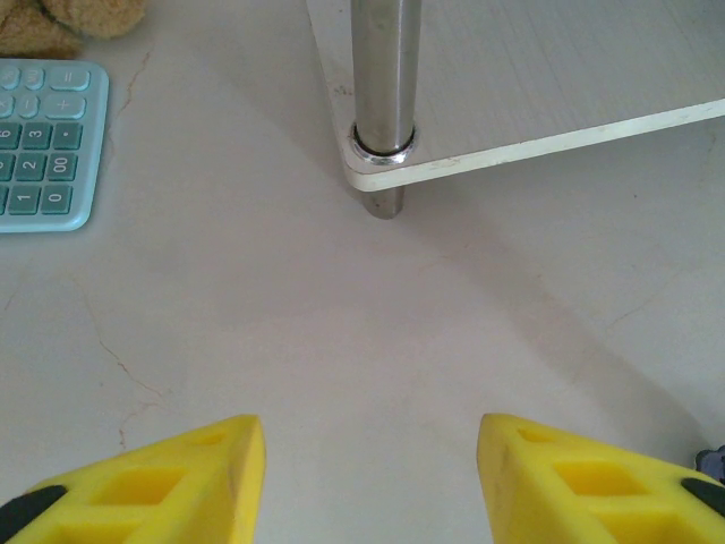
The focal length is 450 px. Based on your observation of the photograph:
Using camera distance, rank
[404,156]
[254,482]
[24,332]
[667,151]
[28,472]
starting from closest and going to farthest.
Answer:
[254,482] → [404,156] → [28,472] → [24,332] → [667,151]

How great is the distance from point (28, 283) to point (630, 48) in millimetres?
341

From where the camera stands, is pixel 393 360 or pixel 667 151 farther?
pixel 667 151

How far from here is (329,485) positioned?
214mm

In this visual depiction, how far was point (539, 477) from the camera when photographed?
0.07m

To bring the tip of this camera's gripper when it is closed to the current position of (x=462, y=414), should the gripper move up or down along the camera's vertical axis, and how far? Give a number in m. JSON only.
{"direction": "down", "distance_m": 0.036}

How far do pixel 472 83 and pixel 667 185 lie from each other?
0.14 metres

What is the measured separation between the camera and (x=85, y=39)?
302 mm

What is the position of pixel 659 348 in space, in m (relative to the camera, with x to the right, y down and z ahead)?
(0.154, 0.040, 0.228)

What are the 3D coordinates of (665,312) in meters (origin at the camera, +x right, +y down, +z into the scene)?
(0.161, 0.022, 0.234)

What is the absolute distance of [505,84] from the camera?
0.676 feet

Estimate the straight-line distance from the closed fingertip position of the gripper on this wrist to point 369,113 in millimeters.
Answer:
124

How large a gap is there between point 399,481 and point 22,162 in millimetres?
276

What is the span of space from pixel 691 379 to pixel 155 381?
0.28 metres

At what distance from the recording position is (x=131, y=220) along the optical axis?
0.26 m

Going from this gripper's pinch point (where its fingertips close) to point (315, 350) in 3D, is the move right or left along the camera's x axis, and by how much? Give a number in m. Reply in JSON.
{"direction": "left", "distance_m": 0.027}

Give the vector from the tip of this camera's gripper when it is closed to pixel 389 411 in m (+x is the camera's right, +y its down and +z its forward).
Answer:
(0.011, 0.036, 0.130)

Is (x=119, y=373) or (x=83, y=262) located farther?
(x=83, y=262)

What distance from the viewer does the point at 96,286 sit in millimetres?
251

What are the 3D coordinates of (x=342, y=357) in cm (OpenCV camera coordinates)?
(-1.1, 4.5, 23.3)

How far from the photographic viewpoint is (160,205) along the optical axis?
265 millimetres

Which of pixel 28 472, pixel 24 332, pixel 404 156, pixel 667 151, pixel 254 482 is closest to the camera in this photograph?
pixel 254 482

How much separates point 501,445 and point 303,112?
0.25 m

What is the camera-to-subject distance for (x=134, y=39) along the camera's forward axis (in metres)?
0.31

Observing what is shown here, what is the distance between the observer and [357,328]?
0.781 ft

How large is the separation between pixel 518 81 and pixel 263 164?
5.92 inches

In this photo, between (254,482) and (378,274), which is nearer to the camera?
(254,482)
